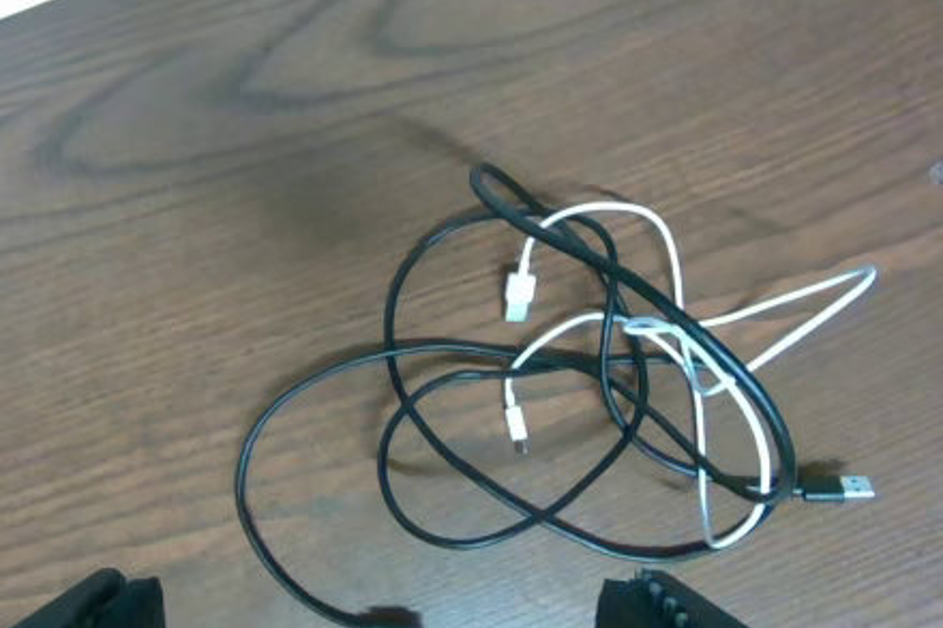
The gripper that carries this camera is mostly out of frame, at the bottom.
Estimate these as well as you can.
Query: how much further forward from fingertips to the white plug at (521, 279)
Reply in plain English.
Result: To be level with the white plug at (521, 279), the gripper must still advance 28.2 centimetres.
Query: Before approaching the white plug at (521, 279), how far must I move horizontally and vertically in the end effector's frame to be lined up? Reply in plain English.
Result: To line the gripper up with the white plug at (521, 279) in its own frame, it should move 7.4 centimetres right and 5.0 centimetres down.
